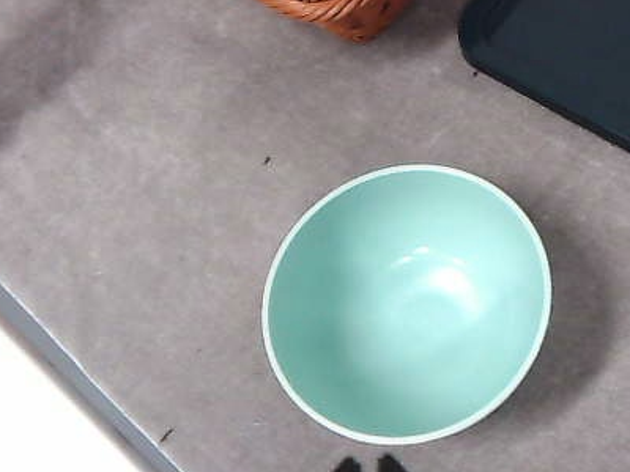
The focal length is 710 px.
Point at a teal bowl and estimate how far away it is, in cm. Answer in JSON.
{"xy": [407, 302], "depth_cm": 34.5}
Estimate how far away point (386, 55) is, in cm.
39.8
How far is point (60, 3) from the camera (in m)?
0.49
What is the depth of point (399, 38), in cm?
39.9
